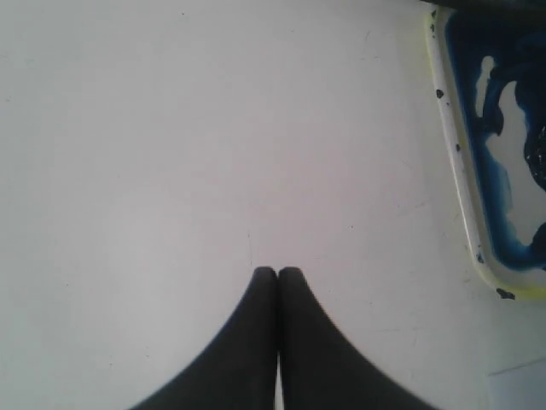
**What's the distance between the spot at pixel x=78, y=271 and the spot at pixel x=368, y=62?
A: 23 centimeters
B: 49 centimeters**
A

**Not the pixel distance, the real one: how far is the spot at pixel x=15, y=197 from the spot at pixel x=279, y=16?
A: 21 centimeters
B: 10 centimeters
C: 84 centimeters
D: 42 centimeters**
A

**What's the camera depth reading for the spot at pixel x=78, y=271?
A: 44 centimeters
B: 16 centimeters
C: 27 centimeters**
C

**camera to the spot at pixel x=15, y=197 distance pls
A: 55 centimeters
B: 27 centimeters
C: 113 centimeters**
B

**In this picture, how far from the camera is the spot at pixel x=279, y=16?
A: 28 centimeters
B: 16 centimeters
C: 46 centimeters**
A

